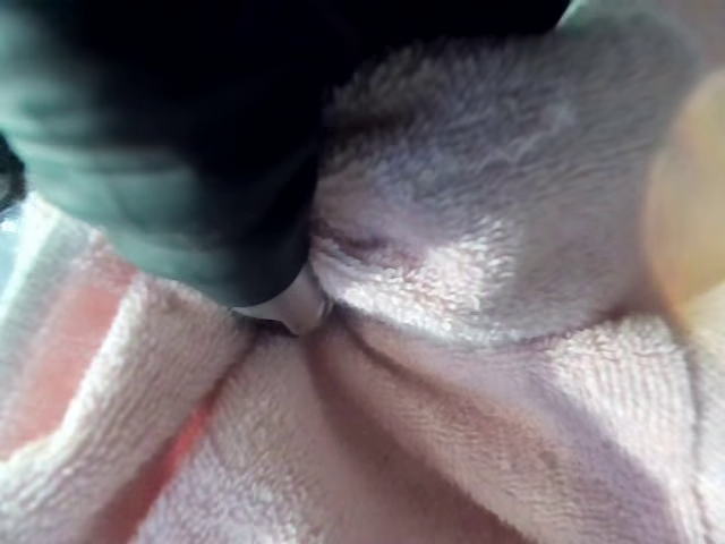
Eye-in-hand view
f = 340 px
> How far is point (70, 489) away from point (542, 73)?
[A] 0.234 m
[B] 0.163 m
[B]
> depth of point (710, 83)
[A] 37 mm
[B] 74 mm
[B]
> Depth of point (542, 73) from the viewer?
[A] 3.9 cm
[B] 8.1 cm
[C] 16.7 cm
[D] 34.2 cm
[B]
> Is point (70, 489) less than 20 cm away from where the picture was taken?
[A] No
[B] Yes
[B]
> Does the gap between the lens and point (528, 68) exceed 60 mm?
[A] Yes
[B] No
[A]
